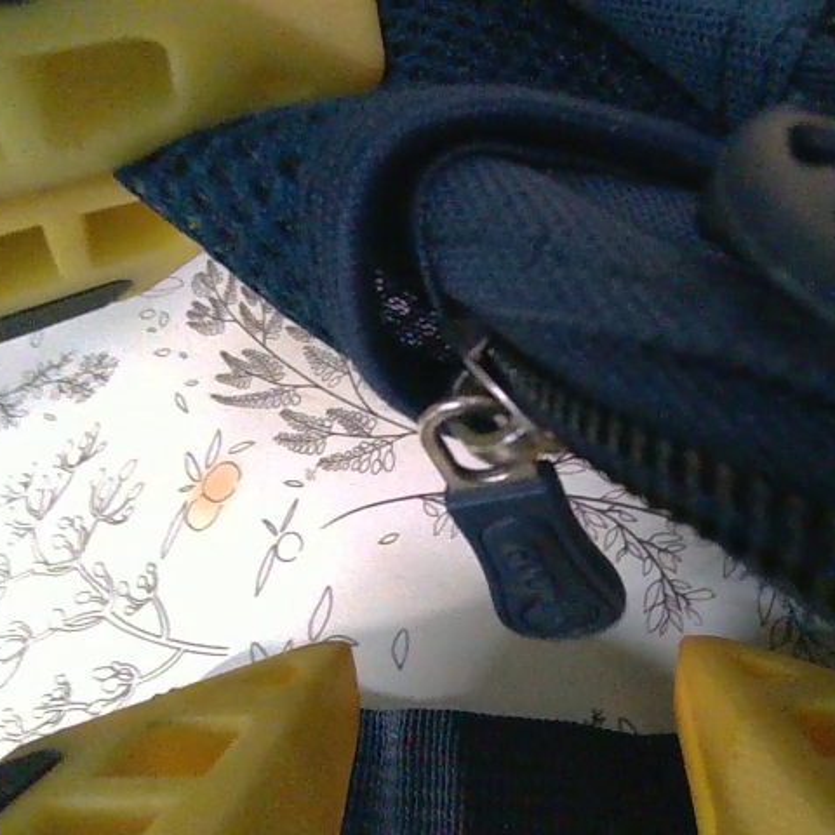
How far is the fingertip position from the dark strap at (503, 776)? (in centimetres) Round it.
2 centimetres
